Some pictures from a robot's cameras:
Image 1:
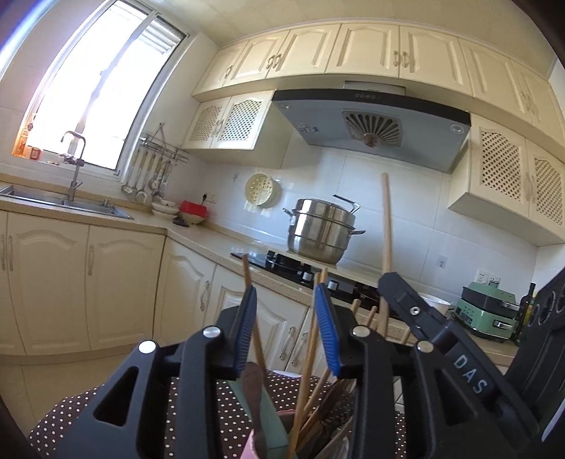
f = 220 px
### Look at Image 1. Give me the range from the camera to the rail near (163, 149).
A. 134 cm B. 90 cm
A

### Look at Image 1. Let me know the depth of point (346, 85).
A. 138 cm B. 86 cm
B

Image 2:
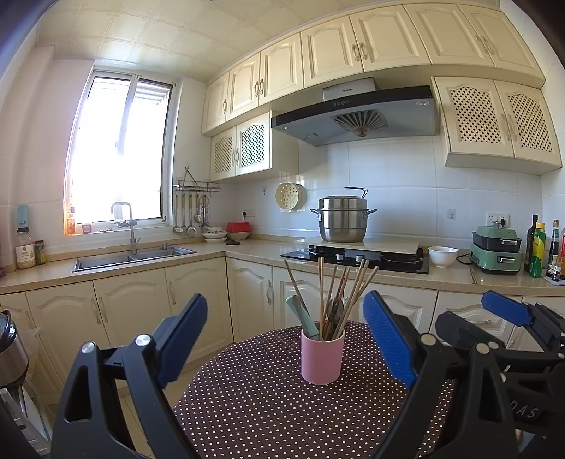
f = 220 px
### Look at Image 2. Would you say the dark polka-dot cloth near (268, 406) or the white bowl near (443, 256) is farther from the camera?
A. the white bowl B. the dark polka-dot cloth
A

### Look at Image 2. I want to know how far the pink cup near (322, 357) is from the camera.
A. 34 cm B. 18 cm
A

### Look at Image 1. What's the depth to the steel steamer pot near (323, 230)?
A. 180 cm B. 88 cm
B

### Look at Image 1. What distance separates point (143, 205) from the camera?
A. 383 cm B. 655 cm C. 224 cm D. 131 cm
D

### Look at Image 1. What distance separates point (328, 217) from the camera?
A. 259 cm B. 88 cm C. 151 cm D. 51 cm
B

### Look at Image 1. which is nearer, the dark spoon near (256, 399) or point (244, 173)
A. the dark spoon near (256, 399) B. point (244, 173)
A

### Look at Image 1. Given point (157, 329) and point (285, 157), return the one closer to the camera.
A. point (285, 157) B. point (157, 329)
B

